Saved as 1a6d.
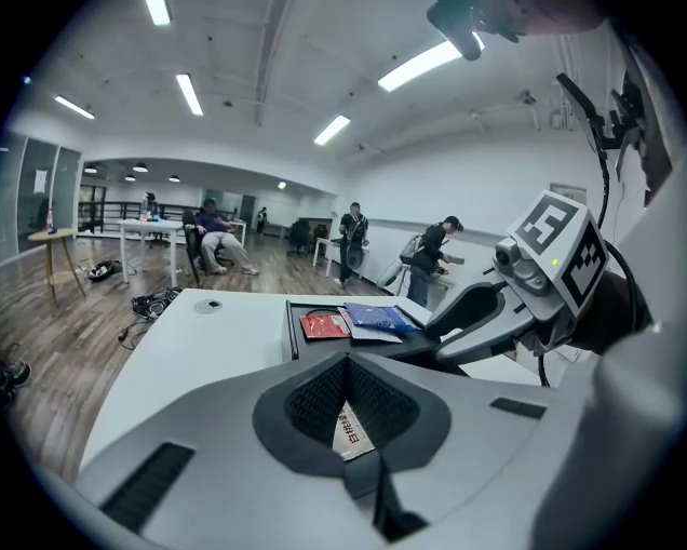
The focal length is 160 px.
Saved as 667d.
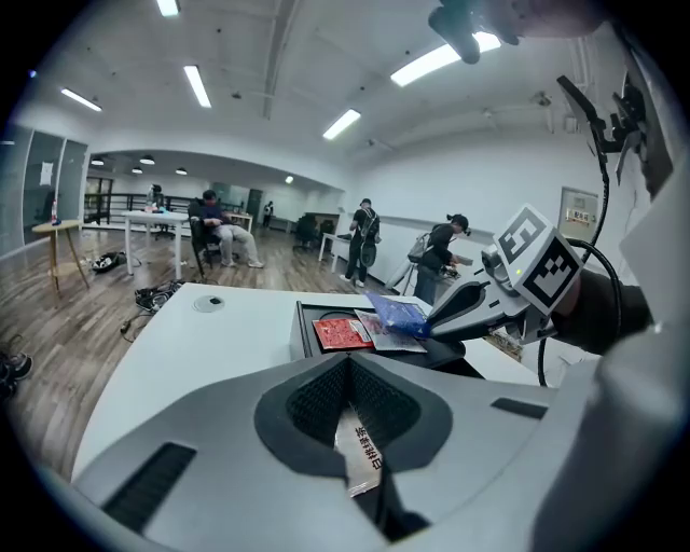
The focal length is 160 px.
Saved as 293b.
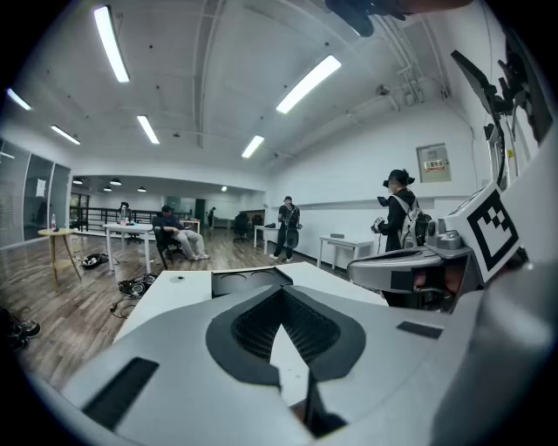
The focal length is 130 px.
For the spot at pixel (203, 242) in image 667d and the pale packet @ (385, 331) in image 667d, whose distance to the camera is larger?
Checking the spot at pixel (203, 242) in image 667d against the pale packet @ (385, 331) in image 667d, the farther from the camera turns out to be the spot at pixel (203, 242) in image 667d.
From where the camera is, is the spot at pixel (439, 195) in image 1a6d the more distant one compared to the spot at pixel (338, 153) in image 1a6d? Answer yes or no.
No.
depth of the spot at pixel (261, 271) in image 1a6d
The depth of the spot at pixel (261, 271) in image 1a6d is 2.74 m.
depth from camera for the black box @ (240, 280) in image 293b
Relative to the camera, the black box @ (240, 280) in image 293b sits at a depth of 0.37 m.
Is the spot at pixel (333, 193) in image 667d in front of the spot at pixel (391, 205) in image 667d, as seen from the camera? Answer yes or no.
No.
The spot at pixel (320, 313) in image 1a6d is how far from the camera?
The spot at pixel (320, 313) in image 1a6d has a depth from the camera of 0.27 m.
